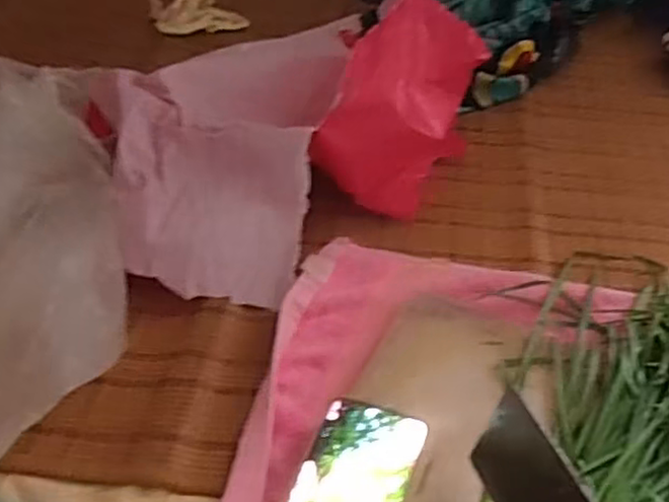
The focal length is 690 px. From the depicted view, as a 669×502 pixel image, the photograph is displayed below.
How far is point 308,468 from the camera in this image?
0.461m

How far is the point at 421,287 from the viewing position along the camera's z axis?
0.602 m

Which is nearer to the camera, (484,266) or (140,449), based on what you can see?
(140,449)

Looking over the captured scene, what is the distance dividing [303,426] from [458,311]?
0.514 feet

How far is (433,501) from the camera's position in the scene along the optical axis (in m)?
0.446

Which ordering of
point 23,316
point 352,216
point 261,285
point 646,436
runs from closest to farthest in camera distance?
point 646,436
point 23,316
point 261,285
point 352,216

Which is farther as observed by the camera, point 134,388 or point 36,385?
point 134,388

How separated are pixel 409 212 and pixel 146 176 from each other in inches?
9.70

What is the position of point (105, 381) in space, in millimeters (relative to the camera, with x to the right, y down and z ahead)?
(-171, 99, 540)

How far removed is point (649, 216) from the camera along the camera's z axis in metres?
0.677

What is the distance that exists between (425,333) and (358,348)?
5.8 centimetres

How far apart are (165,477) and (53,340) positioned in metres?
0.118

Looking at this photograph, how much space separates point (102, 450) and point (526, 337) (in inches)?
12.71

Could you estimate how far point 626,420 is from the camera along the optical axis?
452mm

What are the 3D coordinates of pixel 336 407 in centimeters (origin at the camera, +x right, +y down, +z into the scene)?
(0.2, 11.1, 49.1)

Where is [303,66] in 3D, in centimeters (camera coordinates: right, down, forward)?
(-3.0, -19.2, 72.7)

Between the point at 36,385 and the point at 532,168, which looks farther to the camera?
the point at 532,168

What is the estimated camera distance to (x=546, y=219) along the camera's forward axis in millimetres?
669

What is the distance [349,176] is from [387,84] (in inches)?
3.67

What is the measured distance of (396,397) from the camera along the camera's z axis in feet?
1.642

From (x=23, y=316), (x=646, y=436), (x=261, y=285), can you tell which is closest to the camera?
(x=646, y=436)

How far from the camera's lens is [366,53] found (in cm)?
65.3

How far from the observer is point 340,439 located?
0.472 meters
